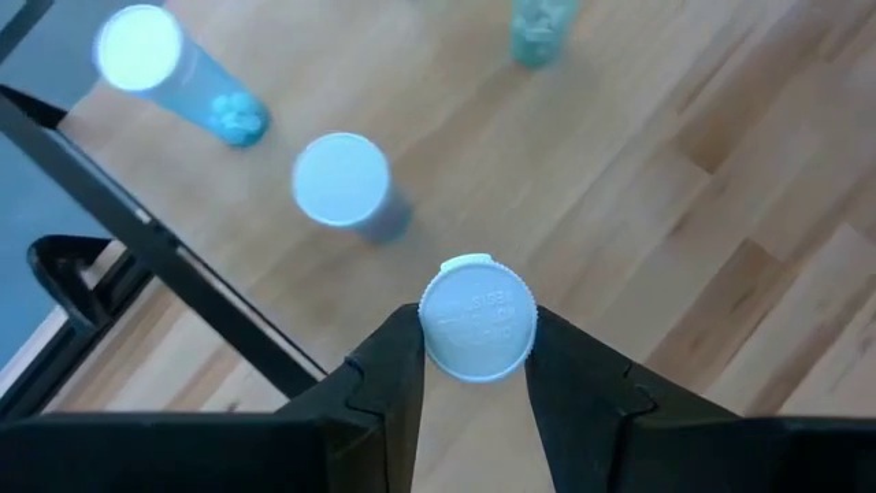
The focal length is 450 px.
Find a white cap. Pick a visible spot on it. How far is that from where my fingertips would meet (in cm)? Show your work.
Where the fingertips would meet: pixel (482, 327), depth: about 11.0 cm
White cap: pixel (478, 318), depth: about 9.5 cm
Forward = object depth - fingertip depth = 9.5 - 11.0 = -1.5 cm
Right of the fingertips: about -0.2 cm
Down from the fingertips: about -0.4 cm
Distance = sqrt(forward^2 + right^2 + down^2) = sqrt((-1.5)^2 + (-0.2)^2 + (-0.4)^2) = 1.6 cm
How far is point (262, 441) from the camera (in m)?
0.03
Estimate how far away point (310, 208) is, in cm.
12.2
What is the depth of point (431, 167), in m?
0.18
